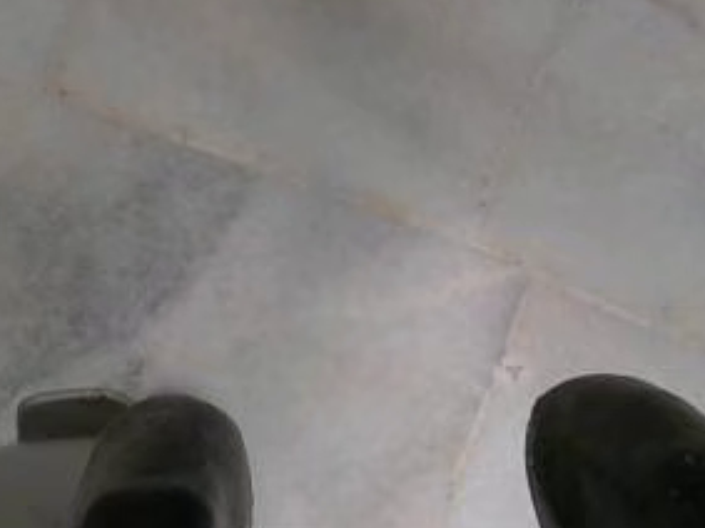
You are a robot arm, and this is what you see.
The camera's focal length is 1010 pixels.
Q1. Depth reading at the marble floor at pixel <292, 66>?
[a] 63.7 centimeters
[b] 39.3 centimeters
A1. a

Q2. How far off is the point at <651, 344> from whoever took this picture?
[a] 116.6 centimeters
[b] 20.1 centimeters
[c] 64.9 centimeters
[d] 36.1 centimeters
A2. c

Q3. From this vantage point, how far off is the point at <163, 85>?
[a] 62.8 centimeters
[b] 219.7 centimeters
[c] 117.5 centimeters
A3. a

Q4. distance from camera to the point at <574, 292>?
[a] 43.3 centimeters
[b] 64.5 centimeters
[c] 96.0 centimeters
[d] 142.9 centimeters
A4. b

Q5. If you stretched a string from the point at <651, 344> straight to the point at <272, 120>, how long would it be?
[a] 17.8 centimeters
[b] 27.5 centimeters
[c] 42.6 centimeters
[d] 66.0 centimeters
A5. b

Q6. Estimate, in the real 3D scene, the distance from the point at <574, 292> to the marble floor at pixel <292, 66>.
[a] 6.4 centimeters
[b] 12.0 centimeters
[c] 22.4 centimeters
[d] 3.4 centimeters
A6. c

